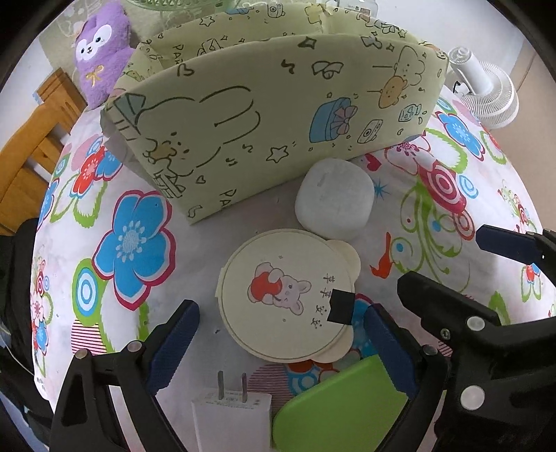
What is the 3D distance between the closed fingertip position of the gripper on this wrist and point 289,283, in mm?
23

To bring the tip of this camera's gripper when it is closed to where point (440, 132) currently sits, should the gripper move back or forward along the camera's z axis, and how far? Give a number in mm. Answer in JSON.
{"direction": "forward", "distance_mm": 36}

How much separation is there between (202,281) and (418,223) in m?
0.152

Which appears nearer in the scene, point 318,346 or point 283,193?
point 318,346

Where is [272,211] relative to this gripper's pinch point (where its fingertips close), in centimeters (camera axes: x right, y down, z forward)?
(-0.5, -5.5, 0.5)

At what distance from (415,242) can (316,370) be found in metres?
0.105

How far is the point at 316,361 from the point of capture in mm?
98

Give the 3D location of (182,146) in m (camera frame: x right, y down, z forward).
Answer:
(-0.040, -0.040, 0.075)

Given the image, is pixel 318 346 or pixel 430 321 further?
pixel 318 346

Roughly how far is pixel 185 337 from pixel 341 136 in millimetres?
140

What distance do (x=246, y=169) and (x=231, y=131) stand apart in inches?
1.10

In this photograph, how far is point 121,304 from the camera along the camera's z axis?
0.117 meters

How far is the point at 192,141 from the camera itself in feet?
0.247

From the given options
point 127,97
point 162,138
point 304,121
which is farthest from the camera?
point 304,121

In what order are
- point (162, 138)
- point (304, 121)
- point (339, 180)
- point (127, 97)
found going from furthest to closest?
point (339, 180)
point (304, 121)
point (162, 138)
point (127, 97)

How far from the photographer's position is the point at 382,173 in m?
0.145

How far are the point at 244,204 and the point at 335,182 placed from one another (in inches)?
2.36

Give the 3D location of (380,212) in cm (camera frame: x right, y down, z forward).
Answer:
(6.9, -2.1, 13.4)

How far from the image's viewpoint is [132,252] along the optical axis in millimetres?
129

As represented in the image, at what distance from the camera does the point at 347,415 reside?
0.282ft

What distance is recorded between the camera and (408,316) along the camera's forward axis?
11.0cm

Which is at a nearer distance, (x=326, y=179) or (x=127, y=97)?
(x=127, y=97)

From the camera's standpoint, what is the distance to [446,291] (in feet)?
0.206

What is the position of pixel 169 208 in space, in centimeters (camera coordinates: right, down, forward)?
(-8.1, -2.5, 14.0)

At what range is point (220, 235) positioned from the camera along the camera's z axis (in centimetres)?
13.1

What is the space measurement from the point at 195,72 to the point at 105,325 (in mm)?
169

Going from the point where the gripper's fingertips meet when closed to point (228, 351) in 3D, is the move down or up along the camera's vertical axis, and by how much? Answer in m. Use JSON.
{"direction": "down", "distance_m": 0.027}
